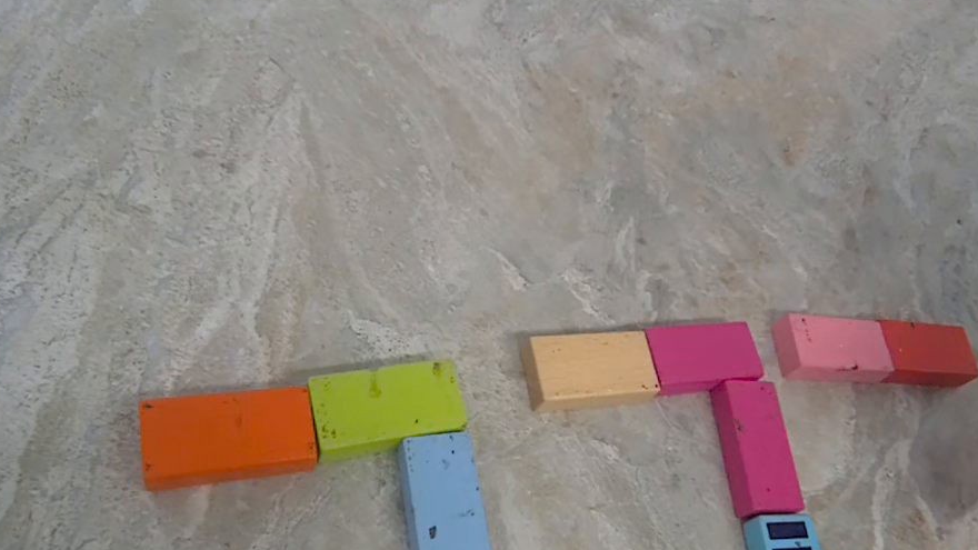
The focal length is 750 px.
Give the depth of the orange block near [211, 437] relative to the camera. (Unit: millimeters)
276 mm

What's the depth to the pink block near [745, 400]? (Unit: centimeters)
35.6 cm

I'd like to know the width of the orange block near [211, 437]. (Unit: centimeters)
3.1 cm

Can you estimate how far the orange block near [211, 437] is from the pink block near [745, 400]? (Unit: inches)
9.3 in

